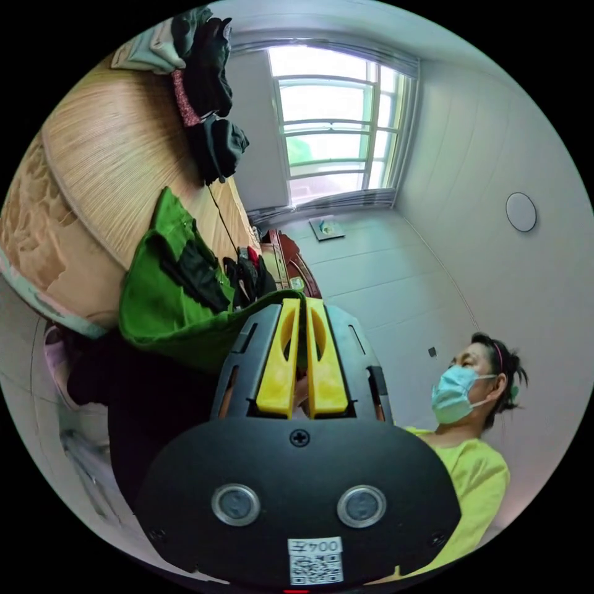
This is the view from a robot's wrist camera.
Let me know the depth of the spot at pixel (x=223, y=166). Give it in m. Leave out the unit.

0.67

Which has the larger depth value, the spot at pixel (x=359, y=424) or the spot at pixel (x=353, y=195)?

spot at pixel (x=353, y=195)

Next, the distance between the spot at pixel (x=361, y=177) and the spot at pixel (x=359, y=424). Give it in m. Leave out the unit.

3.87

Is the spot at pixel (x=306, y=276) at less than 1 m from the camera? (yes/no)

No.

